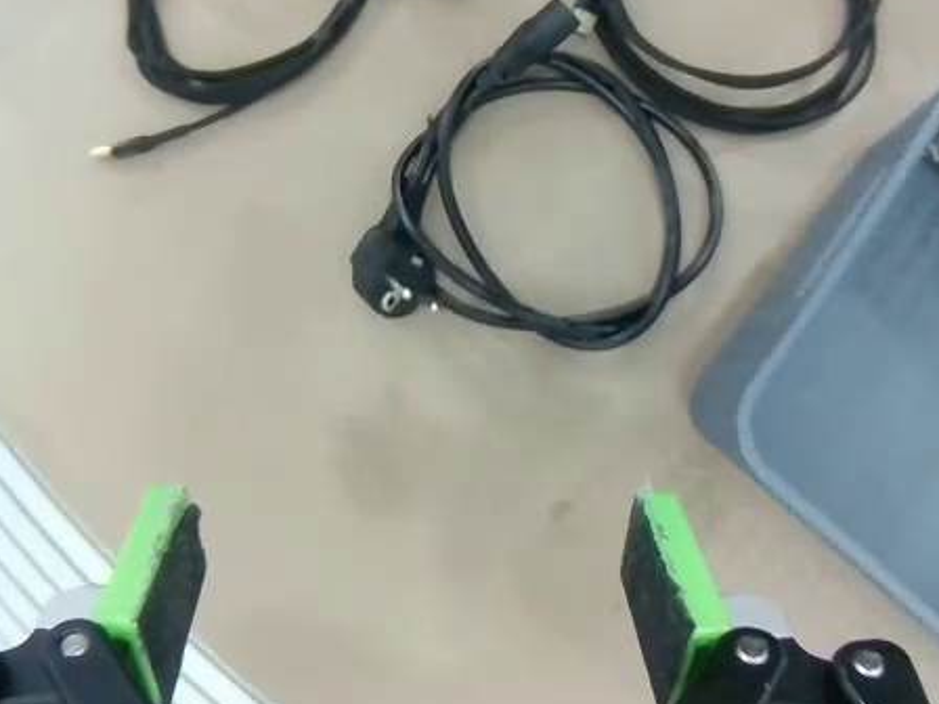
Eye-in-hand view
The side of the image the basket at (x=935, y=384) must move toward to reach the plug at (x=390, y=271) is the left.
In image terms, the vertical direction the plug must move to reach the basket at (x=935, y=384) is down.
